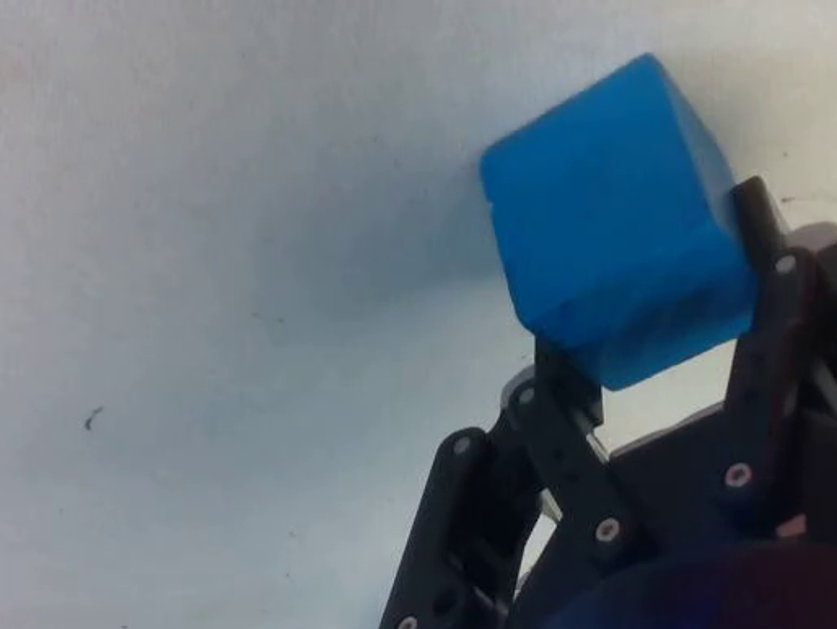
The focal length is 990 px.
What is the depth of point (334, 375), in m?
0.323
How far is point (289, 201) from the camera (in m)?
0.248
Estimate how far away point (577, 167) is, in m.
0.218
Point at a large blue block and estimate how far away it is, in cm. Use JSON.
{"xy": [627, 228], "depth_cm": 20.5}
